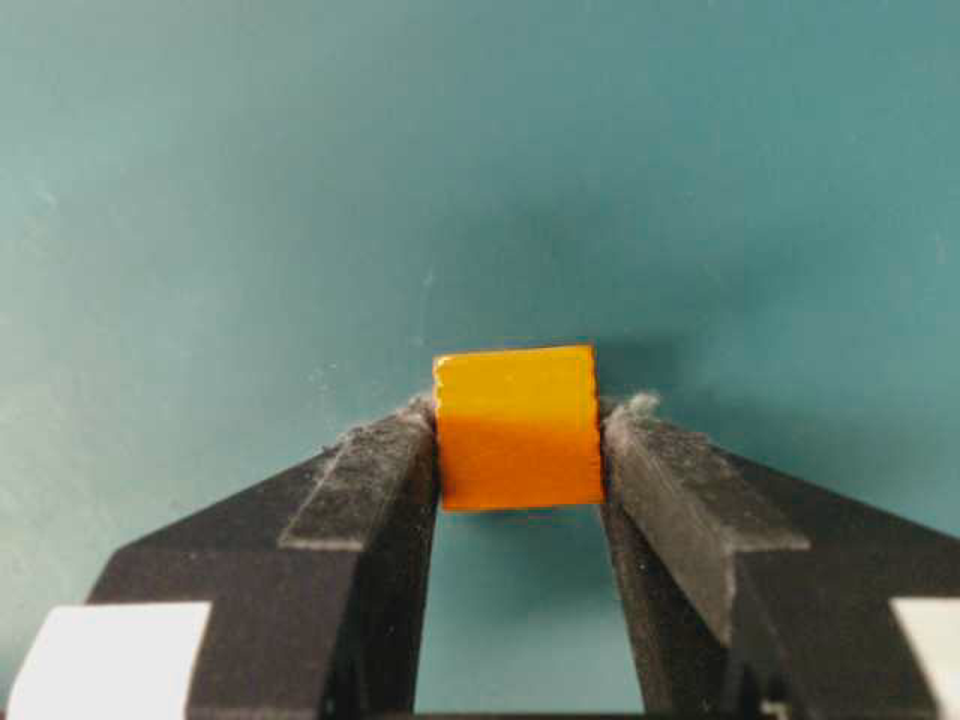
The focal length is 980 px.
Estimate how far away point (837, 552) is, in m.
0.089
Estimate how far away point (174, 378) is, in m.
0.163
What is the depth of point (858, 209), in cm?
16.1
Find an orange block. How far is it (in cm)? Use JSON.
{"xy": [518, 431], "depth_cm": 13.7}
